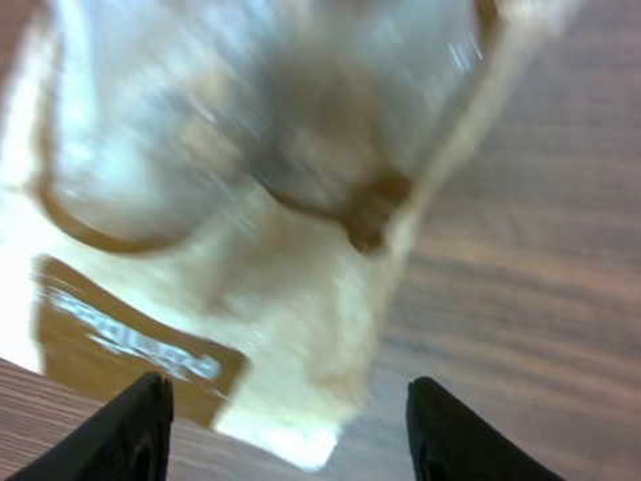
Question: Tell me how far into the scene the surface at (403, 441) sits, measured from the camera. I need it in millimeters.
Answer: 159 millimeters.

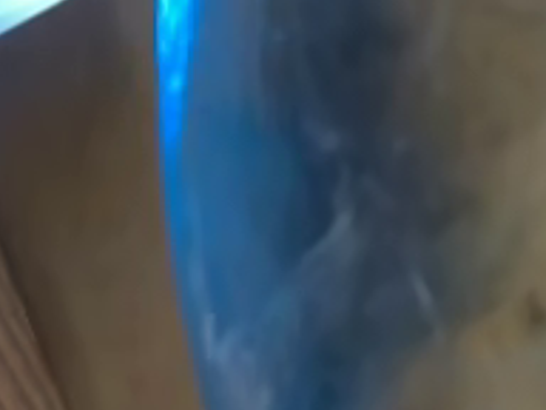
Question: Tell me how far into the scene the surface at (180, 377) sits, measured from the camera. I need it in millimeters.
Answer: 307 millimeters.

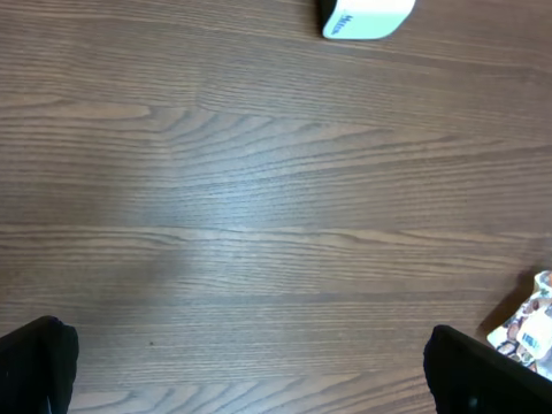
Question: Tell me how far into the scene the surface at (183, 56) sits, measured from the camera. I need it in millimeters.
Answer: 384 millimeters.

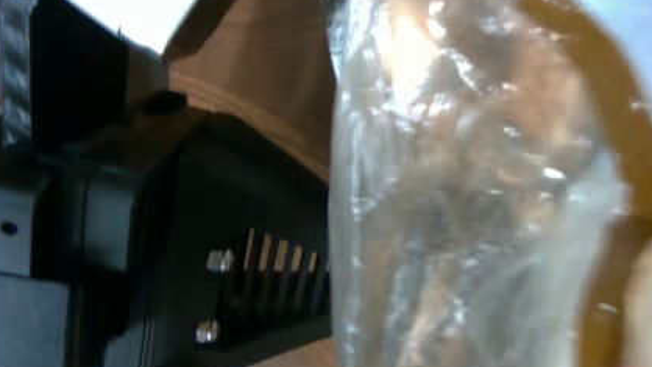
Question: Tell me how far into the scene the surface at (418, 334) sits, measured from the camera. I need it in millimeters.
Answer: 112 millimeters.

